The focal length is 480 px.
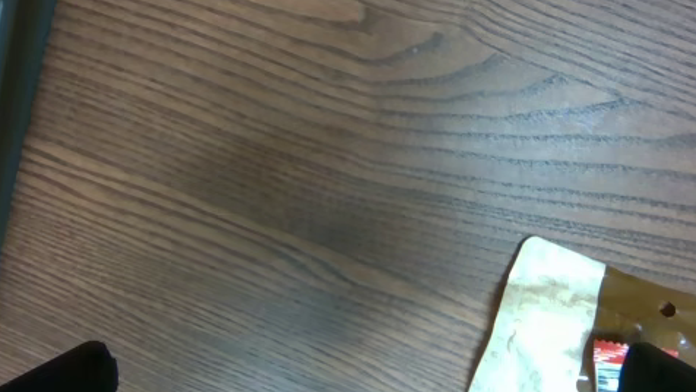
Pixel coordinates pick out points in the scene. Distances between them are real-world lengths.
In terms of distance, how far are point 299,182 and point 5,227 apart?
0.175 metres

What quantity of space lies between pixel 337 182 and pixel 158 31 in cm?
12.2

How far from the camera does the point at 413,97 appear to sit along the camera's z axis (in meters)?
0.238

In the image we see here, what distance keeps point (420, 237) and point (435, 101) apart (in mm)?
70

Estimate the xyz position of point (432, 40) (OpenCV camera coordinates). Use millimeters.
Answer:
(42, -77, 234)

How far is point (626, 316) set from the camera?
0.233 m

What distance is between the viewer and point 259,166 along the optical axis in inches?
9.94

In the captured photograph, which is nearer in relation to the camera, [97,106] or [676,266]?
[676,266]

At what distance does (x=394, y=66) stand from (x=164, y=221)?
5.87 inches

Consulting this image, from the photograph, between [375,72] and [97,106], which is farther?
[97,106]

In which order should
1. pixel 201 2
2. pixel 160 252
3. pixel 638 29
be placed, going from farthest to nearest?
pixel 160 252, pixel 201 2, pixel 638 29

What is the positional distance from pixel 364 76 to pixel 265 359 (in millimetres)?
164

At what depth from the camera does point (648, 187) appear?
0.230 meters

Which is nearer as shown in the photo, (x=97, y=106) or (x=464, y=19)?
(x=464, y=19)

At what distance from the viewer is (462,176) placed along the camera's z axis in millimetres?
240

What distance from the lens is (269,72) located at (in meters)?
0.246

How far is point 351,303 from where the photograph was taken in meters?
0.256

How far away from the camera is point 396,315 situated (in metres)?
0.254

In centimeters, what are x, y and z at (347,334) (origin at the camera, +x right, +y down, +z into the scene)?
(0.0, 7.6, 25.9)

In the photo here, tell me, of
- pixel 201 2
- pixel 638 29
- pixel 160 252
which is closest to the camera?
pixel 638 29

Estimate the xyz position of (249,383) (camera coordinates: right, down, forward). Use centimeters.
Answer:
(-5.6, 10.7, 27.0)

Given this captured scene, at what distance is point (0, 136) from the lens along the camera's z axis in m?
0.253

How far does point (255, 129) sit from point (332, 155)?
0.043 meters
